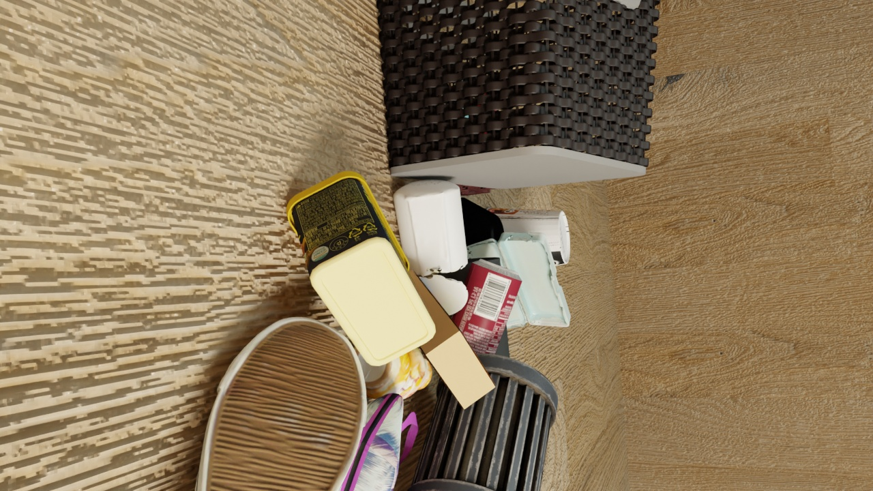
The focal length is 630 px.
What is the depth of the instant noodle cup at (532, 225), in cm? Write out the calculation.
Edge pixels: (489, 210), (565, 213)
Real size ≈ 12.5 cm
Size in pixels = sqrt((565 - 489)^2 + (213 - 210)^2) = 76 px
Distance from the camera = focal length * real size / size in pixels = 630 * 12.5 / 76 = 103.6 cm
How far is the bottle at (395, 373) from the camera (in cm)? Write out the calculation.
Edge pixels: (362, 372), (432, 372)
Real size ≈ 6.9 cm
Size in pixels = 432 - 362 = 70 px
Distance from the camera = focal length * real size / size in pixels = 630 * 6.9 / 70 = 62.1 cm
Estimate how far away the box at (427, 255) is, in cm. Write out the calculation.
Edge pixels: (432, 180), (449, 314)
Real size ≈ 15.5 cm
Size in pixels = sqrt((449 - 432)^2 + (314 - 180)^2) = 135 px
Distance from the camera = focal length * real size / size in pixels = 630 * 15.5 / 135 = 72.3 cm
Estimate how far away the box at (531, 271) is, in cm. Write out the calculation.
Edge pixels: (503, 233), (537, 325)
Real size ≈ 14.3 cm
Size in pixels = sqrt((537 - 503)^2 + (325 - 233)^2) = 98 px
Distance from the camera = focal length * real size / size in pixels = 630 * 14.3 / 98 = 91.9 cm
